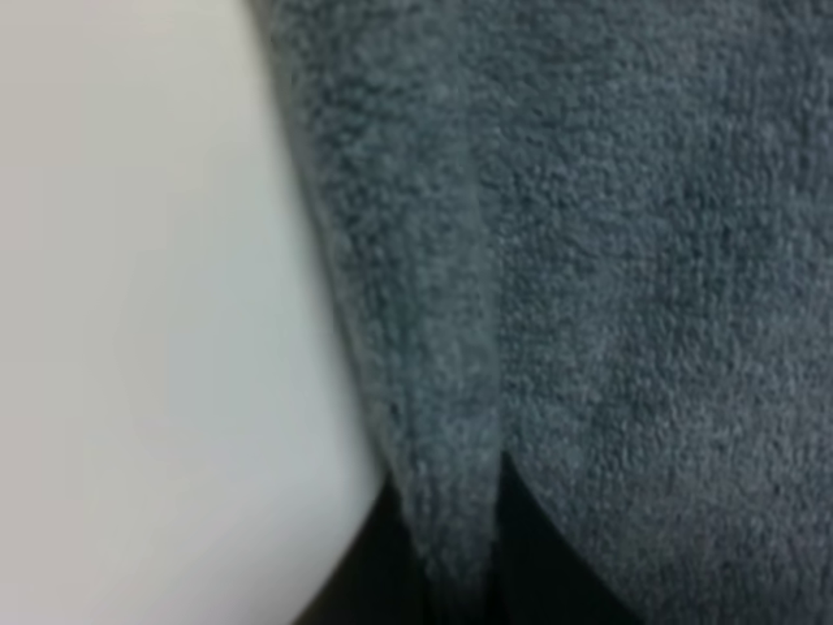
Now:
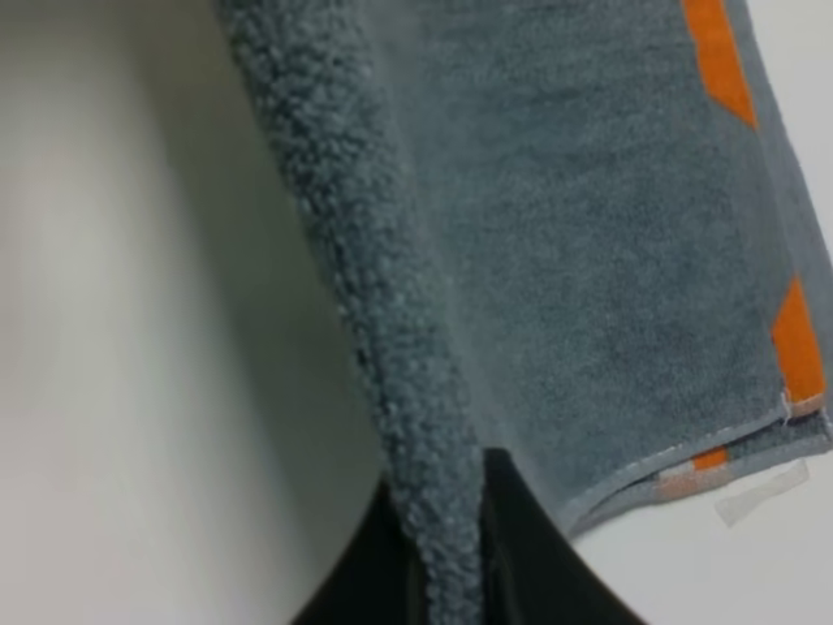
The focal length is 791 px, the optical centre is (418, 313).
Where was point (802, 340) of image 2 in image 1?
out of view
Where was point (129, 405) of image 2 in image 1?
[47, 276]
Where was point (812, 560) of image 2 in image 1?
out of view
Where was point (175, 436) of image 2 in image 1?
[135, 369]
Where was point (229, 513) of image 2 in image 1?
[221, 557]
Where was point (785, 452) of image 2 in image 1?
out of view
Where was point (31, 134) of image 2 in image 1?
out of view
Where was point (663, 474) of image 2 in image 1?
out of view
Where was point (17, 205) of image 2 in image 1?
out of view
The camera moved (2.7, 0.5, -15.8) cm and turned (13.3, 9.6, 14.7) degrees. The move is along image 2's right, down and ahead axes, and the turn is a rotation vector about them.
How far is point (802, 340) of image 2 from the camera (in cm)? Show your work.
In image 1: out of view, so can't triangulate
Depth ≈ 30.1 cm
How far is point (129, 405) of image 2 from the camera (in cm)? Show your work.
In image 1: (47, 276)
Lens distortion: small
Without the rotation = (47, 276) rotated by (-13.3, -9.6, -14.7) degrees = (-117, 594)
Parallax in x = -117 − 129 = -246 px
Pixels from centre = -117 − 418 = -535 px
Depth = (focal length × move right − pixels from centre × move ahead) ÷ parallax = (791 × 2.7 − (-535) × (-15.8)) ÷ (-246) = (2135.7 − 8453) ÷ (-246) = -6317.3 ÷ (-246) = 25.7 cm
